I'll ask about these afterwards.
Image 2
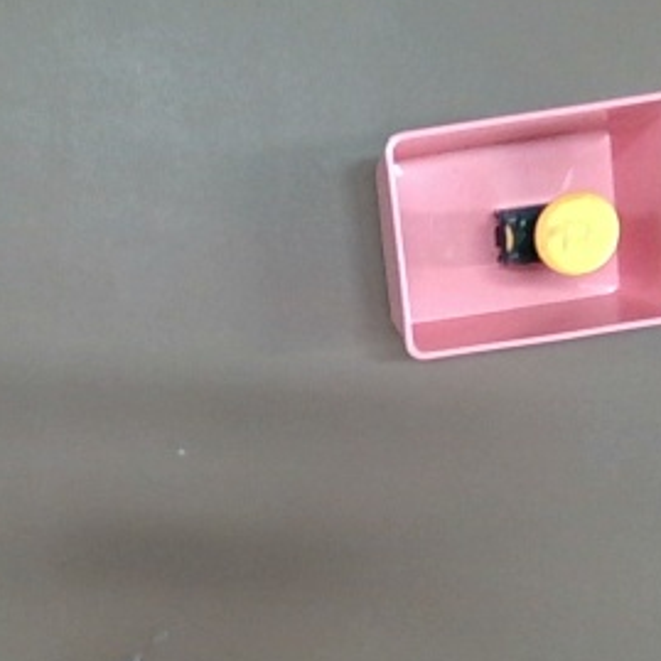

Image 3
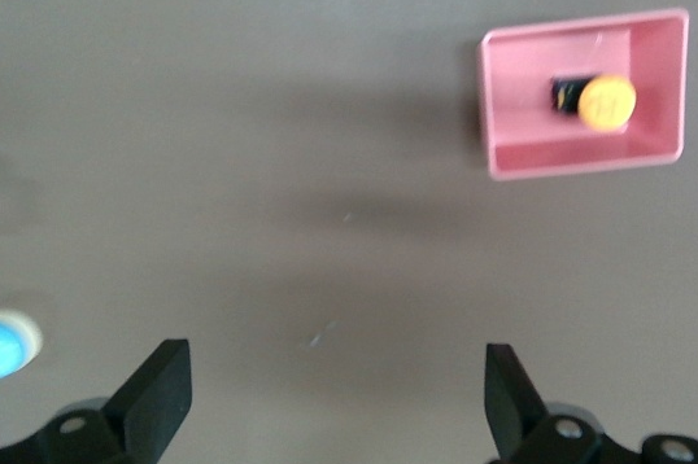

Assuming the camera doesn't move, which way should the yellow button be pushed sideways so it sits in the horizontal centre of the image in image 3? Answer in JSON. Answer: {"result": "left"}
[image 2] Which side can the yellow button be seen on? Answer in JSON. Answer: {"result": "right"}
